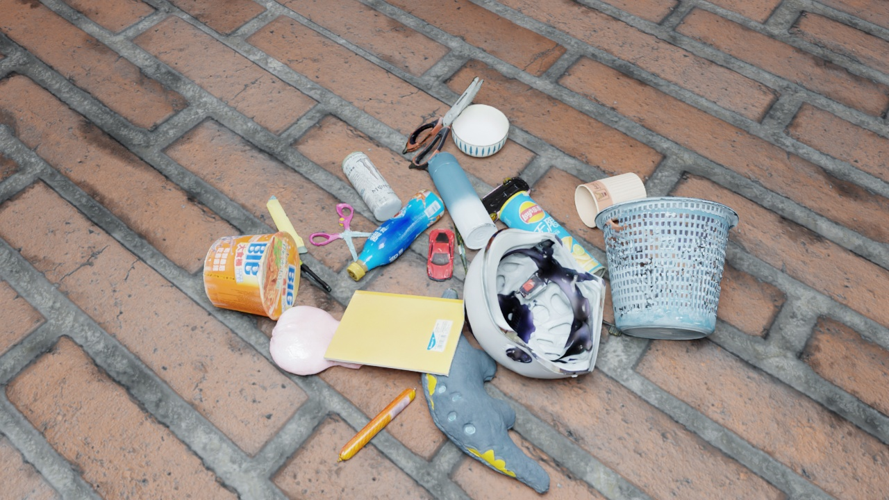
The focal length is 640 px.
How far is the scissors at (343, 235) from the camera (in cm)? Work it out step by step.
Edge pixels: (310, 234), (358, 259)
Real span across the line of sight ≈ 10.1 cm
Apparent span = √((358 - 310)² + (259 - 234)²) = 54 px
Depth = focal length · real span / apparent span = 640 · 10.1 / 54 = 119.7 cm
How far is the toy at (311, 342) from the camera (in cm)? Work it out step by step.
Edge pixels: (276, 363), (359, 364)
Real span across the line of sight ≈ 13.7 cm
Apparent span = √((359 - 276)² + (364 - 363)²) = 83 px
Depth = focal length · real span / apparent span = 640 · 13.7 / 83 = 105.6 cm
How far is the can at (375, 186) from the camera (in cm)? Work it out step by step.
Edge pixels: (349, 154), (393, 216)
Real span across the line of sight ≈ 14.7 cm
Apparent span = √((393 - 349)² + (216 - 154)²) = 76 px
Depth = focal length · real span / apparent span = 640 · 14.7 / 76 = 123.8 cm
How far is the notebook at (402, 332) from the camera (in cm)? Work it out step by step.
Edge pixels: (339, 321), (460, 337)
Real span across the line of sight ≈ 19.4 cm
Apparent span = √((460 - 339)² + (337 - 321)²) = 122 px
Depth = focal length · real span / apparent span = 640 · 19.4 / 122 = 101.8 cm
